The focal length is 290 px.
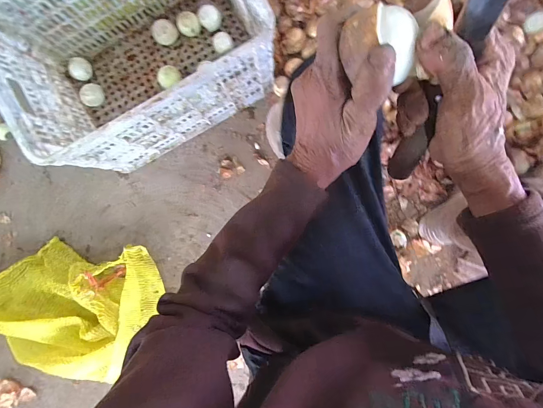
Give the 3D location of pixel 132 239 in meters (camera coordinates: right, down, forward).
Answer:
(-0.393, 0.100, 0.833)

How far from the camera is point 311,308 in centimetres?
35.1

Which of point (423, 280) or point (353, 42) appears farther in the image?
point (423, 280)

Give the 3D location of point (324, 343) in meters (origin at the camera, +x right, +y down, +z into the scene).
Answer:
(0.044, 0.116, 0.245)

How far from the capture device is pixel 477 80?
0.623 ft

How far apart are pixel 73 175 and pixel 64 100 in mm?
200

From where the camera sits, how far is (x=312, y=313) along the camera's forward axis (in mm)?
348

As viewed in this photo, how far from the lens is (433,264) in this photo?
2.546ft

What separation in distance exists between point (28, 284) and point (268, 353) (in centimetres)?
77.9

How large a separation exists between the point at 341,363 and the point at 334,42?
234 mm

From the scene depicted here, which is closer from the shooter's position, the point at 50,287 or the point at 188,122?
the point at 188,122

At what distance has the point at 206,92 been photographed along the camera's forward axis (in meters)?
0.62

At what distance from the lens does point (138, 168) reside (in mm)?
818

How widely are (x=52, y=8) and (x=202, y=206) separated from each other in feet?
1.76

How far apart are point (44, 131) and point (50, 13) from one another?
268 millimetres

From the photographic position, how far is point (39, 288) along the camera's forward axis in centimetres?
79.3

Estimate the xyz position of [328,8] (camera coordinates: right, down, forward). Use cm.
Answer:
(13.8, -47.4, 71.5)

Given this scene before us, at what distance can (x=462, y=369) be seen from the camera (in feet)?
0.74

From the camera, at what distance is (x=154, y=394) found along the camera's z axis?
0.621ft

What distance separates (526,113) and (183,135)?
844 mm

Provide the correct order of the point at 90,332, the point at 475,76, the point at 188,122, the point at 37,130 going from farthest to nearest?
the point at 90,332
the point at 188,122
the point at 37,130
the point at 475,76

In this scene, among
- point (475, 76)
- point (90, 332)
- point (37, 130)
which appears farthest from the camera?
point (90, 332)
